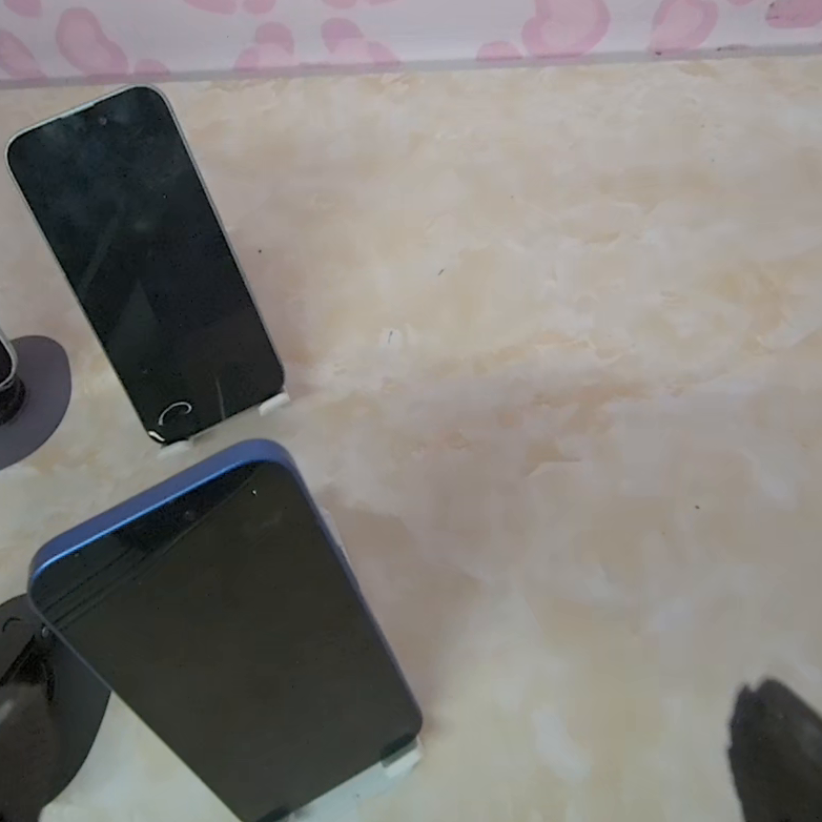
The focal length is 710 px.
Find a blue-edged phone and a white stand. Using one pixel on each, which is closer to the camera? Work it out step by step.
Blue-edged phone: at (204, 597), depth: about 19.3 cm
White stand: at (393, 768), depth: about 26.4 cm
Compare the depths: 19.3 < 26.4
Closer: blue-edged phone
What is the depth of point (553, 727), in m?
0.268
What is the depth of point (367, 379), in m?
0.367
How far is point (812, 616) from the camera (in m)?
0.272
